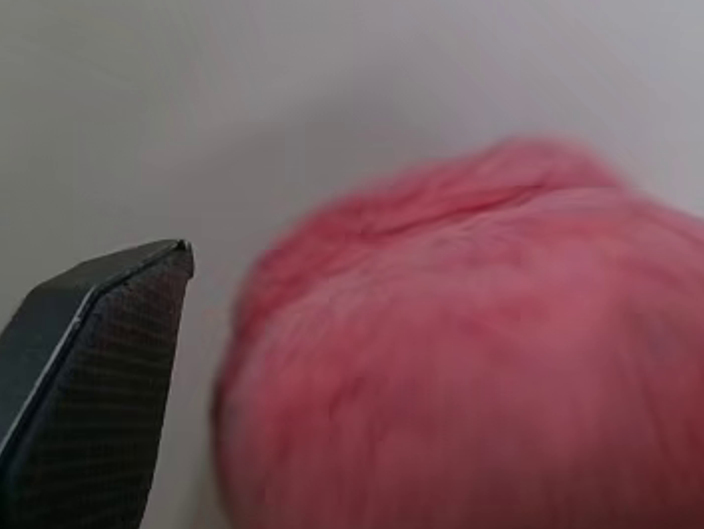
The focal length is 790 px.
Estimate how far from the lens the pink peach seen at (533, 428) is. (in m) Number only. 0.065
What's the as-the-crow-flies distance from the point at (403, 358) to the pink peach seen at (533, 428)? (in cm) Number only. 1.3
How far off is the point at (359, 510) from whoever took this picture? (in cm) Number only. 6.8
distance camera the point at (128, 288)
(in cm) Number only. 7.9
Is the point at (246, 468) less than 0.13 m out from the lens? yes
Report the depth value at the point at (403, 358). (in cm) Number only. 7.0
